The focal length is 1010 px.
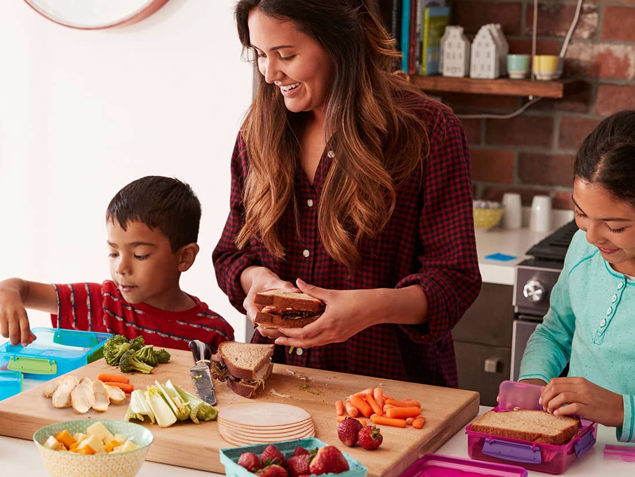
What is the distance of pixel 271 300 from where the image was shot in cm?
166

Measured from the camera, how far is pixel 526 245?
3.11 meters

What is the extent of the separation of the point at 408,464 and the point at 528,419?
8.1 inches

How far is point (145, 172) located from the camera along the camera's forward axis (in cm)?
275

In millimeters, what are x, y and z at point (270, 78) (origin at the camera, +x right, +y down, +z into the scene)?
(-82, -279, 1761)

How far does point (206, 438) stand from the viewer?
54.9 inches

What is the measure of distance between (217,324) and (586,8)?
1.81 metres

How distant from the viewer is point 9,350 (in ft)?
5.79

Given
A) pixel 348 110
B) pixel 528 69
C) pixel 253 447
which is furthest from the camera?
pixel 528 69

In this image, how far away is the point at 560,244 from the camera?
288 centimetres

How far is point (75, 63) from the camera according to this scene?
9.11 ft

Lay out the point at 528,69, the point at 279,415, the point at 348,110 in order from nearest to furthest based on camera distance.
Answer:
the point at 279,415
the point at 348,110
the point at 528,69

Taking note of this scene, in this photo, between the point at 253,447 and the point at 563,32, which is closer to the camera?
the point at 253,447

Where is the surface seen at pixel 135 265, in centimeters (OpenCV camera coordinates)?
(-37, 6, 204)

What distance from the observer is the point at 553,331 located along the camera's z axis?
192 centimetres

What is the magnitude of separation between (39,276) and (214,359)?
1.39m

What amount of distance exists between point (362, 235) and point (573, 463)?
1.86ft

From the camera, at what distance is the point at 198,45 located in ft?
8.57

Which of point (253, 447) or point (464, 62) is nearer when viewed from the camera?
point (253, 447)

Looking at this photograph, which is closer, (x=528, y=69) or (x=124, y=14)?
(x=124, y=14)

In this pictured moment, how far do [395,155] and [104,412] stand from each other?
0.68 meters

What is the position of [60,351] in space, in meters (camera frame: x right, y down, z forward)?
(-0.46, 0.20, 1.80)

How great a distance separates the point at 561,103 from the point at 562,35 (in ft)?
0.71
